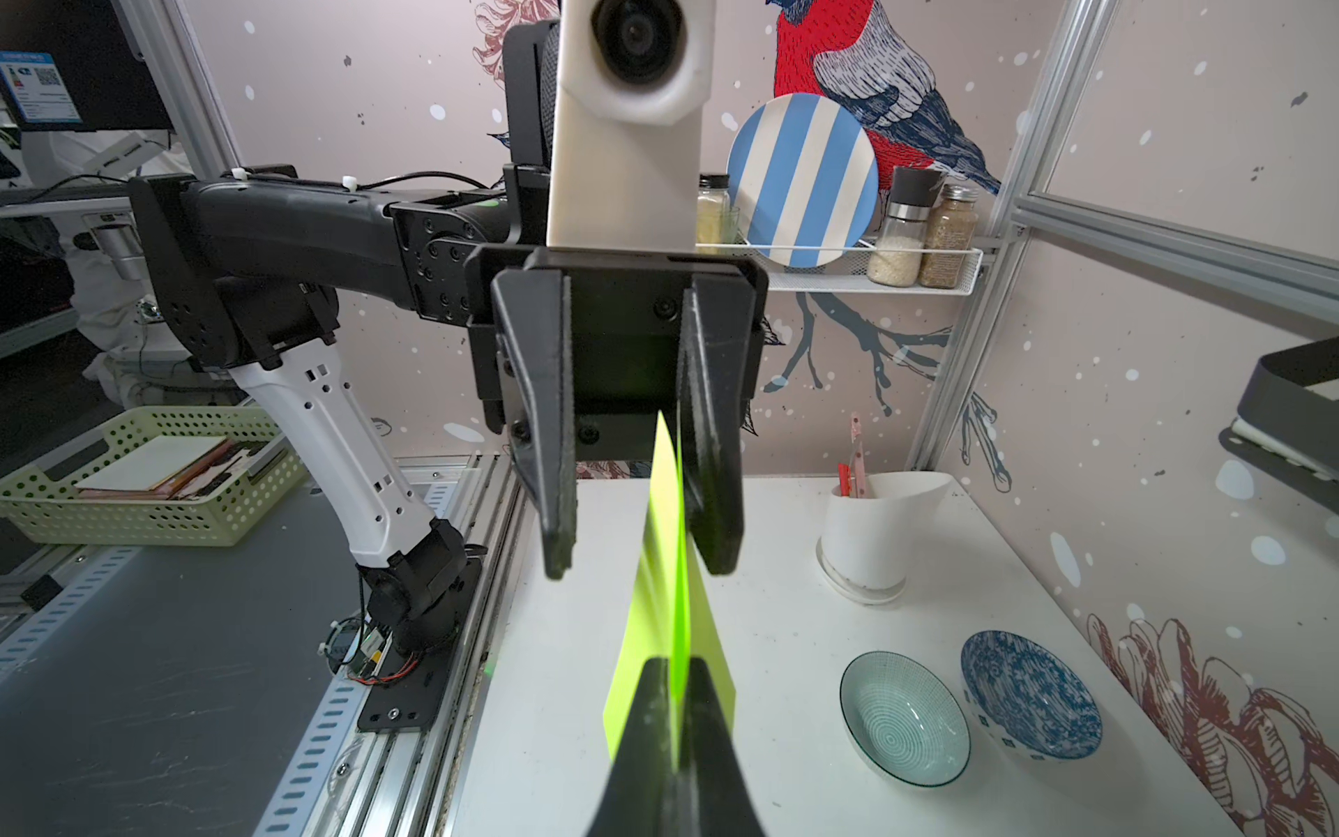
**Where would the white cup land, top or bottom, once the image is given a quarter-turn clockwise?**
bottom

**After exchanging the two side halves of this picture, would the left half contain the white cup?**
yes

